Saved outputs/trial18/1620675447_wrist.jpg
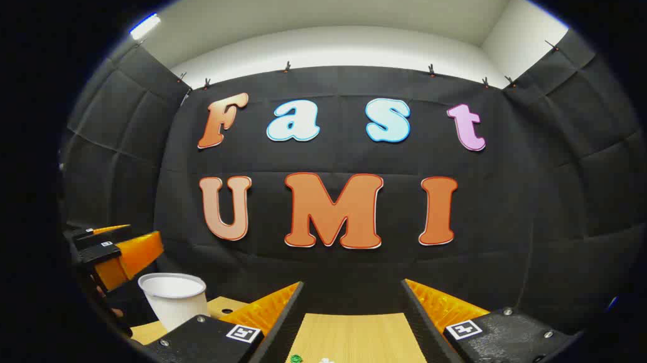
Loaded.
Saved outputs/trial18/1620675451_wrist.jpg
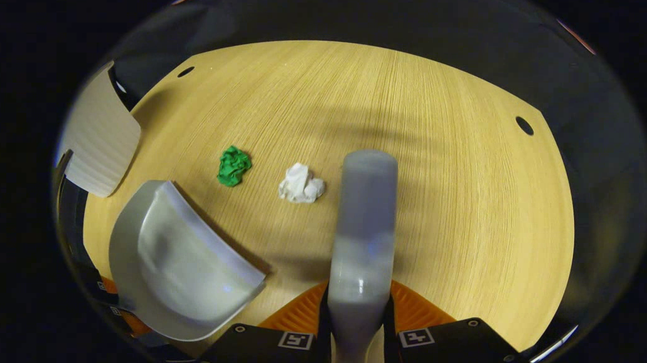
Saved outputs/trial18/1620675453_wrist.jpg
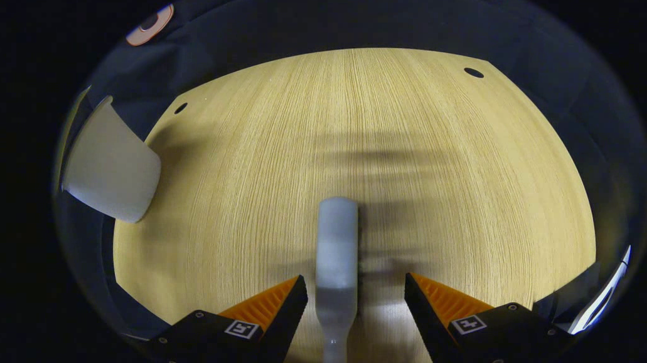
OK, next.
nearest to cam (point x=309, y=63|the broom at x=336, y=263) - The broom at x=336, y=263.
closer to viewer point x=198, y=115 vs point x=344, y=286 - Point x=344, y=286.
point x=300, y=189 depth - 234 millimeters.
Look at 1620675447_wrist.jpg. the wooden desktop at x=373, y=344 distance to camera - 418 millimeters.
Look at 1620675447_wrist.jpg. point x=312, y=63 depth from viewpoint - 968 millimeters.
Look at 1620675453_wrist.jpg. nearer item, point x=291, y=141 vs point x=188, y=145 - Point x=291, y=141.
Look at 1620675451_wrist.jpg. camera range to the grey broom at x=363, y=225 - 102 millimeters.
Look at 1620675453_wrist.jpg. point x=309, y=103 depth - 317 millimeters.
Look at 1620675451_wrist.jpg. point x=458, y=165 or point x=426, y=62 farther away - Point x=426, y=62.
